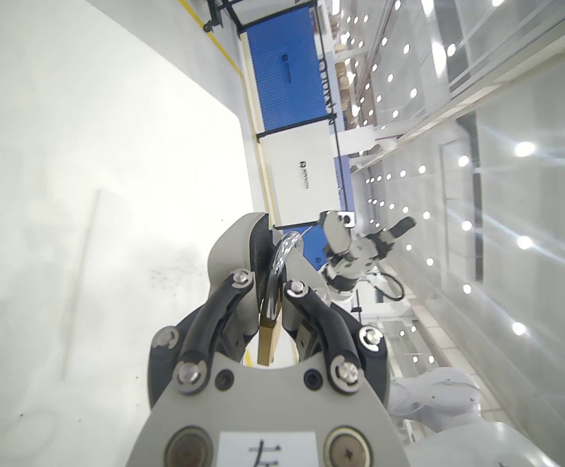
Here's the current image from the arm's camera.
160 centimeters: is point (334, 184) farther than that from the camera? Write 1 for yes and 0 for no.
1
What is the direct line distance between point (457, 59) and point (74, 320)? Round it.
563 centimeters
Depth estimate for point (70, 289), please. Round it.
20 centimeters
